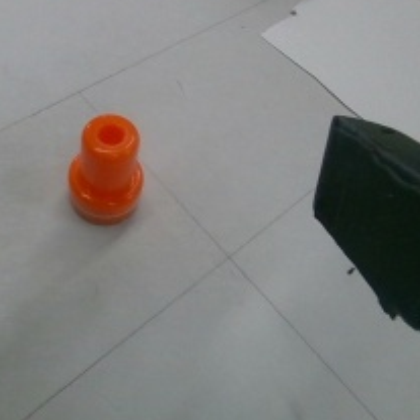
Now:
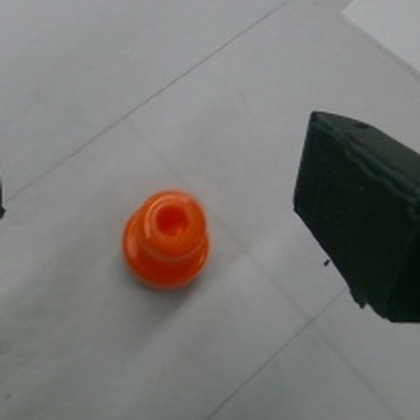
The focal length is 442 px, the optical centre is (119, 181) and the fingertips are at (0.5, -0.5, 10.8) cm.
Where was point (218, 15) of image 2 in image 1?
[162, 26]
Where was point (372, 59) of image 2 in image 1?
[285, 69]
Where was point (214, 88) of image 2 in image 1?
[156, 77]
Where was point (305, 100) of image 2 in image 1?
[231, 93]
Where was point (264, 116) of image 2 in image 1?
[198, 101]
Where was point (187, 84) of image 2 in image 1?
[134, 72]
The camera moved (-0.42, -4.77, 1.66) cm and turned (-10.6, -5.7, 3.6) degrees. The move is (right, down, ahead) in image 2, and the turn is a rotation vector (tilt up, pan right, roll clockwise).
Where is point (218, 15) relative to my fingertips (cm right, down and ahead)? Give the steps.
Same point in image 1: (162, 26)
Lens distortion: small
With the camera's turn undone = (162, 26) rotated by (10.6, 5.7, -3.6) degrees = (199, -81)
Shift in y = -81 - 15 = -96 px
Pixels from centre = -81 - 181 = -262 px
Depth = (focal length · move down - pixels from centre · move ahead) / shift = (442 · (-4.77) - (-262) · 1.66) / (-96) = (-2108.34 - (-434.92)) / (-96) = -1673.42 / (-96) = 17.4 cm
Right of the camera = (x - centre x) · depth / focal length = (218 - 119) · 17.4 / 442 = 3.9 cm
Down from the camera = (y - centre y) · depth / focal length = (15 - 181) · 17.4 / 442 = -6.5 cm
From the fingertips = (right, down, depth) - fingertips = (3.9, -6.5, 17.4) - (0.5, -0.5, 10.8) = (3.4, -6.0, 6.6) cm
Between the fingers? no
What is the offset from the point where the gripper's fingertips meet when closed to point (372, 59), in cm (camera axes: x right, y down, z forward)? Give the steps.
Same point in image 1: (285, 69)
Lens distortion: small
With the camera's turn undone = (285, 69) rotated by (10.6, 5.7, -3.6) degrees = (341, -44)
Shift in y = -44 - 59 = -103 px
Pixels from centre = -44 - 181 = -225 px
Depth = (focal length · move down - pixels from centre · move ahead) / shift = (442 · (-4.77) - (-225) · 1.66) / (-103) = (-2108.34 - (-373.5)) / (-103) = -1734.84 / (-103) = 16.8 cm
Right of the camera = (x - centre x) · depth / focal length = (372 - 119) · 16.8 / 442 = 9.6 cm
Down from the camera = (y - centre y) · depth / focal length = (59 - 181) · 16.8 / 442 = -4.6 cm
From the fingertips = (right, down, depth) - fingertips = (9.6, -4.6, 16.8) - (0.5, -0.5, 10.8) = (9.1, -4.1, 6.0) cm
Between the fingers? no
